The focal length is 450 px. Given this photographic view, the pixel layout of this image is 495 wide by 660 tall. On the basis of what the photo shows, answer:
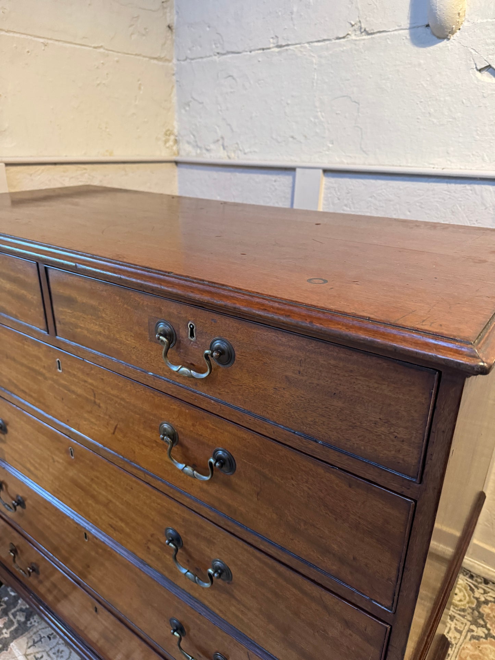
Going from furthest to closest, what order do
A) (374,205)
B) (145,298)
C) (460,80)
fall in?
(374,205), (460,80), (145,298)

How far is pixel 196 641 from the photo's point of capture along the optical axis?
803 mm

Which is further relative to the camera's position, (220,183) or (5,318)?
(220,183)

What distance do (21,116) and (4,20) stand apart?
24 centimetres

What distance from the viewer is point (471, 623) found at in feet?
4.10

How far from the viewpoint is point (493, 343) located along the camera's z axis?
1.39 feet

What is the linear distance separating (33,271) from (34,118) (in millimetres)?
829

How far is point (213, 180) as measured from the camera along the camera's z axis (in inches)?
67.4

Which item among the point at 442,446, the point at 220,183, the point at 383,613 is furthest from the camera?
the point at 220,183

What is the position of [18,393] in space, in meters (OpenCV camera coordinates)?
(-0.49, 0.14, 0.97)

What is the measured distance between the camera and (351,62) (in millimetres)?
1276

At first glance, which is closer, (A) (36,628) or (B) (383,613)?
(B) (383,613)

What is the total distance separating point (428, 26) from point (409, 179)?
0.37m

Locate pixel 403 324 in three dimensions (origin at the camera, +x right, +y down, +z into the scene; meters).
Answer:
(0.15, -0.01, 0.44)

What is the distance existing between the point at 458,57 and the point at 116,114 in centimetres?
109

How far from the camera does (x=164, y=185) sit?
180 cm

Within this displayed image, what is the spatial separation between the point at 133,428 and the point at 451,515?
0.51 metres

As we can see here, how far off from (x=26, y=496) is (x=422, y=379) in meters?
1.00

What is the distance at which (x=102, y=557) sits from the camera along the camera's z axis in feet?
3.03

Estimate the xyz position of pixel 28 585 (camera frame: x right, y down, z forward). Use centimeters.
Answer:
(-56, 66, 117)

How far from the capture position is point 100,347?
2.46 feet

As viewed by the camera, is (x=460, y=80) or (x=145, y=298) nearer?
(x=145, y=298)

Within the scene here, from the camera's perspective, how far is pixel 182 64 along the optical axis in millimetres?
1662
